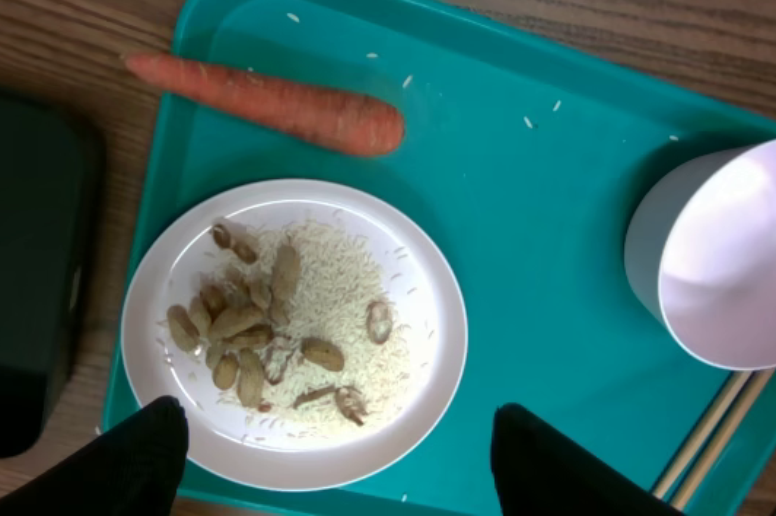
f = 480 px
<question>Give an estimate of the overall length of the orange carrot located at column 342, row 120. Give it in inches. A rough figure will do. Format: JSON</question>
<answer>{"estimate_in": 5}</answer>
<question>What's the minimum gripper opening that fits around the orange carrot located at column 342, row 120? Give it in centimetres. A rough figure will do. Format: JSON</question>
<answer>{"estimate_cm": 2}</answer>
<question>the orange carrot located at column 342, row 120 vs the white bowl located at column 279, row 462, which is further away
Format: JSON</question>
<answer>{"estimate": "white bowl"}</answer>
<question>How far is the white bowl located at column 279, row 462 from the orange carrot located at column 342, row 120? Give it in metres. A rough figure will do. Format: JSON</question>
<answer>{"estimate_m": 0.20}</answer>
